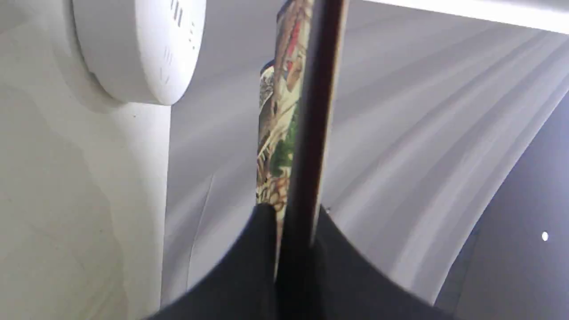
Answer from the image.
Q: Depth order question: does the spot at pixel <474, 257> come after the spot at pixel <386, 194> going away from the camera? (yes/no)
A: Yes
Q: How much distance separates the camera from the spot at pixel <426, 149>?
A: 1.252 m
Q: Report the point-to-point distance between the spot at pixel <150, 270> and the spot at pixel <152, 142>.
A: 0.134 m
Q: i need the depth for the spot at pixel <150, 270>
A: 0.390 m
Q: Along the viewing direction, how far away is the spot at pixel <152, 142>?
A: 0.342 m
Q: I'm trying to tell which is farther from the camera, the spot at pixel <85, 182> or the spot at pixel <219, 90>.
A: The spot at pixel <219, 90>
